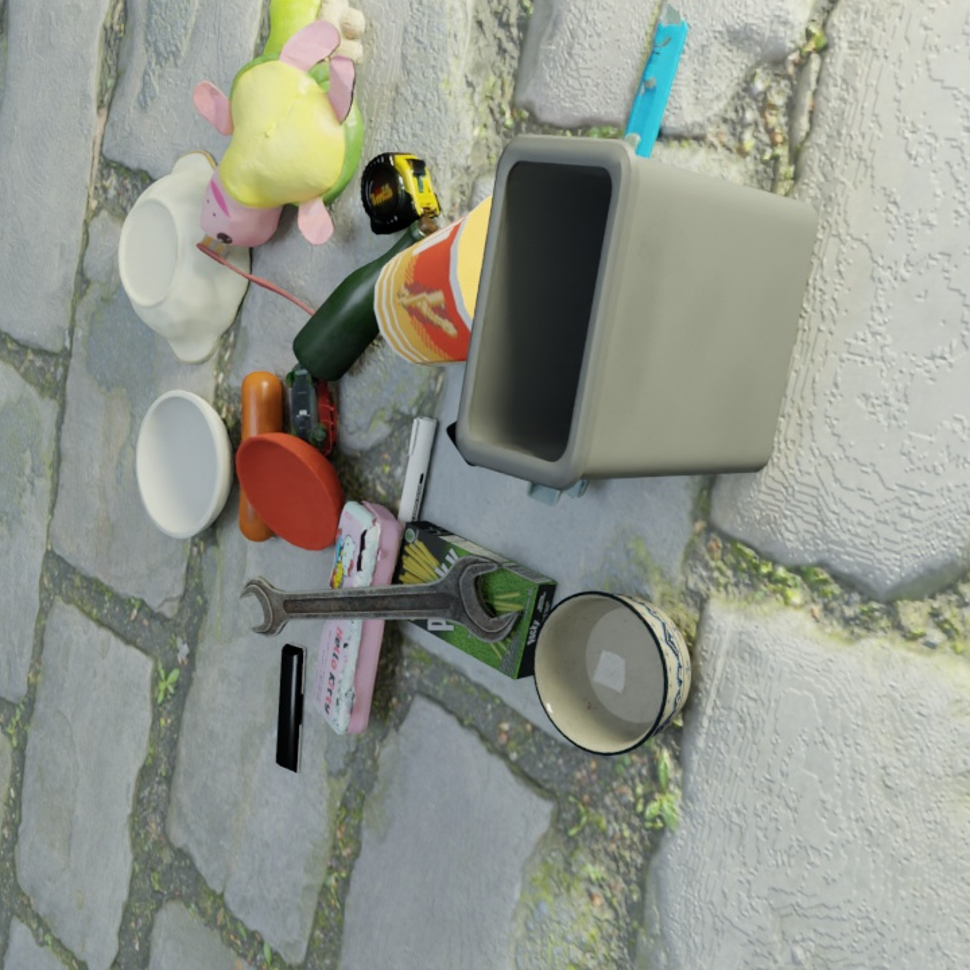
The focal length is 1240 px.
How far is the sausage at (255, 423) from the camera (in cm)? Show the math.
Edge pixels: (265, 371), (256, 542)
True span across the line of sight ≈ 16.4 cm
Span in pixels = √((265 − 256)² + (542 − 371)²) = 171 px
Depth = focal length × true span ÷ span in pixels = 1240 × 16.4 ÷ 171 = 118.9 cm
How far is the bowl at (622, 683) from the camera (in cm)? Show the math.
Edge pixels: (605, 591), (605, 756)
True span across the line of sight ≈ 11.8 cm
Span in pixels = 756 − 591 = 165 px
Depth = focal length × true span ÷ span in pixels = 1240 × 11.8 ÷ 165 = 88.7 cm
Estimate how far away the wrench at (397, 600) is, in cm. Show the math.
Edge pixels: (259, 605), (517, 612)
True span across the line of sight ≈ 21.4 cm
Span in pixels = √((517 − 259)² + (612 − 605)²) = 258 px
Depth = focal length × true span ÷ span in pixels = 1240 × 21.4 ÷ 258 = 102.9 cm
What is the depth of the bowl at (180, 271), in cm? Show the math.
Edge pixels: (156, 181), (206, 360)
True span across the line of sight ≈ 18.9 cm
Span in pixels = √((206 − 156)² + (360 − 181)²) = 186 px
Depth = focal length × true span ÷ span in pixels = 1240 × 18.9 ÷ 186 = 126.0 cm
